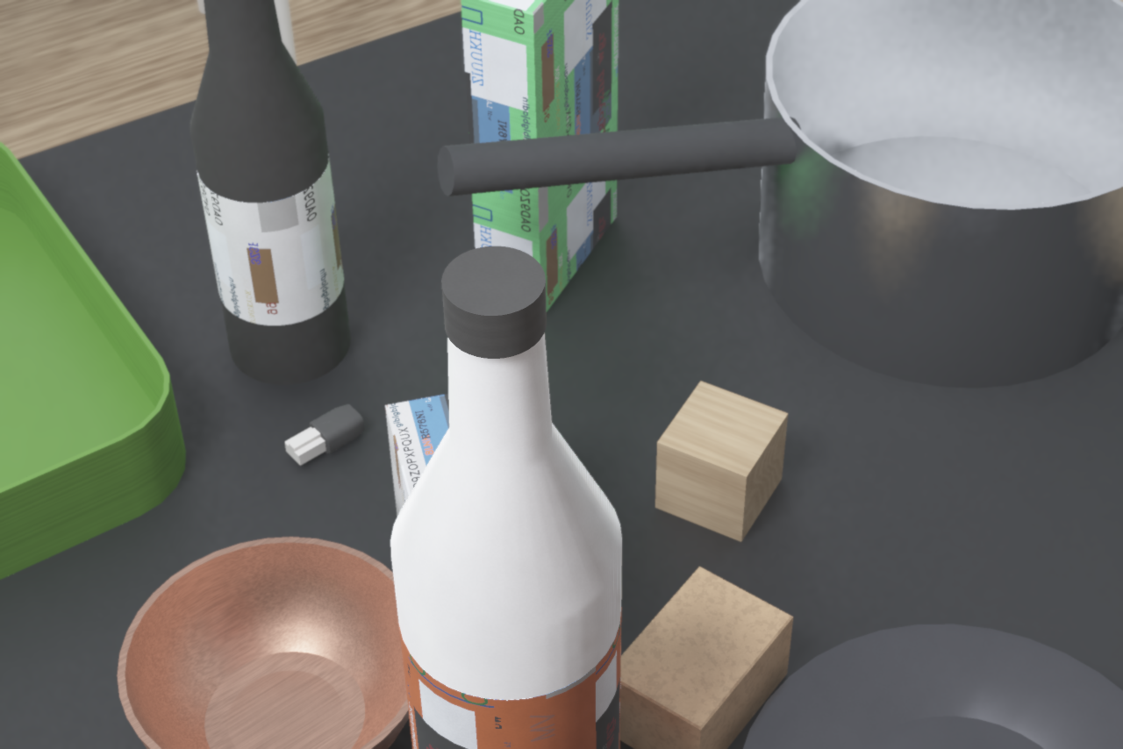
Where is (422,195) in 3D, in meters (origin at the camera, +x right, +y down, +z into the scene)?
(-0.075, -0.096, 1.073)

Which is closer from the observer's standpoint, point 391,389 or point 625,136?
point 625,136

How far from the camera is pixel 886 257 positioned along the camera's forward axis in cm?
91.9

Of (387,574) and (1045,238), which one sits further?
(1045,238)

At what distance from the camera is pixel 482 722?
0.666m

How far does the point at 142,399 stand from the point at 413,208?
0.189m

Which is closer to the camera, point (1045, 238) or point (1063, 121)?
point (1045, 238)

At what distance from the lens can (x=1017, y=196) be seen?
1.059 m

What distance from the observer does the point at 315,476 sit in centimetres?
92.9

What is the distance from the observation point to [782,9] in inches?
46.88

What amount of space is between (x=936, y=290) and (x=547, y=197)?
18.9 centimetres

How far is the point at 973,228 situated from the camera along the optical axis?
890 mm

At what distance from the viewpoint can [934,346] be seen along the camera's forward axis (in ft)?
3.108

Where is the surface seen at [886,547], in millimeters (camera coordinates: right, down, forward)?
(145, 78, 894)

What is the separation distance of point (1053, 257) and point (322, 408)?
0.349 metres

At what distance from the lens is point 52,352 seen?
98.6 centimetres

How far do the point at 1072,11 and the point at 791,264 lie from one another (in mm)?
201
